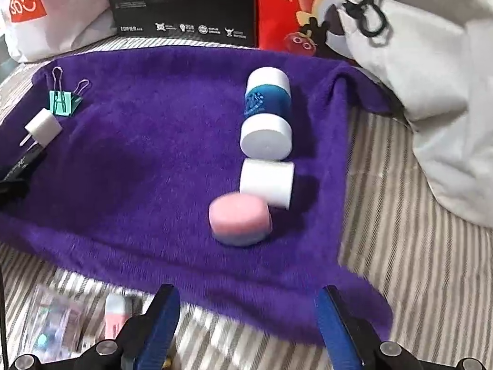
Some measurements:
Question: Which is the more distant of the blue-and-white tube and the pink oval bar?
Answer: the blue-and-white tube

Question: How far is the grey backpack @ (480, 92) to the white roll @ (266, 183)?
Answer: roughly 0.145 m

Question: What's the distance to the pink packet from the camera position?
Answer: roughly 0.159 m

